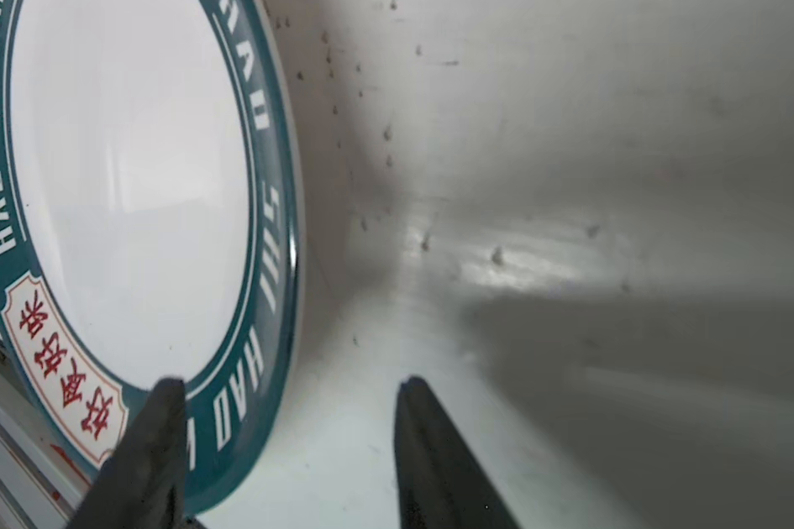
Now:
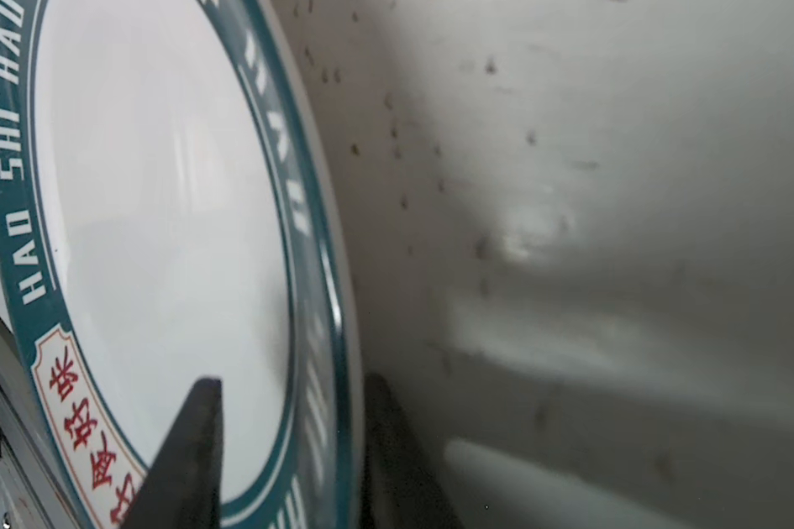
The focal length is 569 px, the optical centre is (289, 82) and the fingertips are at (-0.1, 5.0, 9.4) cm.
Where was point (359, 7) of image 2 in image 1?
out of view
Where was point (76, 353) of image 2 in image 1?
[46, 295]
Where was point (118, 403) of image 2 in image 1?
[87, 333]
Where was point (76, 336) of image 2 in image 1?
[46, 280]
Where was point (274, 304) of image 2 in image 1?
[236, 203]
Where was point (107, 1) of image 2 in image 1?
out of view
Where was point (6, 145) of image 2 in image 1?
out of view
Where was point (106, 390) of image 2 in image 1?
[76, 323]
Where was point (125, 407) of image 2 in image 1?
[93, 337]
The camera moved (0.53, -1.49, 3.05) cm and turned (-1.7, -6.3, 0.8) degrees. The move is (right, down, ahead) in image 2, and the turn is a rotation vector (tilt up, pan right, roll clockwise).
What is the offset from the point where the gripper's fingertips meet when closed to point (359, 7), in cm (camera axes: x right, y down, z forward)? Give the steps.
Match in image 1: out of view, so can't triangulate
Estimated depth ≈ 8.6 cm
Right of the camera = (x − centre x) × depth / focal length = (359 − 289) × 8.6 / 569 = 1.1 cm
Down from the camera = (y − centre y) × depth / focal length = (7 − 82) × 8.6 / 569 = -1.1 cm
From the fingertips = (right, down, depth) − fingertips = (1.1, -1.1, 8.6) − (-0.1, 5.0, 9.4) = (1.2, -6.1, -0.8) cm
Between the fingers? no
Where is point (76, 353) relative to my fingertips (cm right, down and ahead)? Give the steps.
Match in image 1: (46, 295)
Lens distortion: small
Corrected for the turn = (46, 295) rotated by (1.7, 6.3, -0.8) degrees = (122, 271)
Disparity in y = 271 − 353 = -82 px
Pixels from centre = 271 − 82 = 189 px
Depth = (focal length × move down − pixels from centre × move ahead) / disparity = (569 × (-1.49) − 189 × 3.05) / (-82) = (-847.81 − 576.45) / (-82) = -1424.26 / (-82) = 17.4 cm
Right of the camera ≈ -6.5 cm
Down from the camera ≈ 7.7 cm
From the fingertips = (right, down, depth) − fingertips = (-6.5, 7.7, 17.4) − (-0.1, 5.0, 9.4) = (-6.4, 2.7, 8.0) cm
Between the fingers? no
